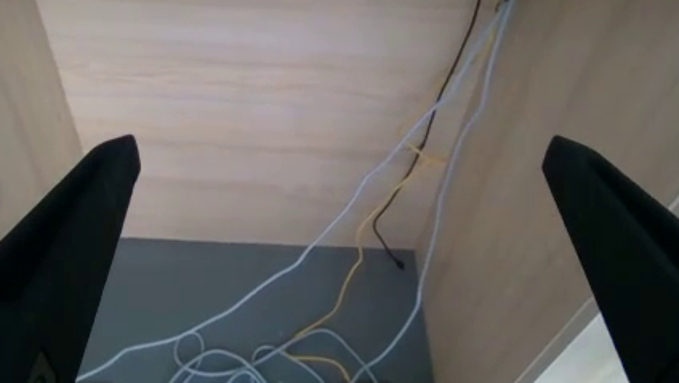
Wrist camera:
How far away from the viewer does the point at (120, 79) sit? I need it in inches. Just the number.

40

I want to know how far the point at (305, 66) is from the camera. I need it in inches. Just the number.

40

From where the camera stands, is the point at (429, 234) or the point at (457, 132) closer?

point at (457, 132)

Range to the point at (186, 380)? I need it in inches. Just the number.

47

Checking: how far is the point at (439, 318) from my camera right now? I need it in inches. Just the number.

48

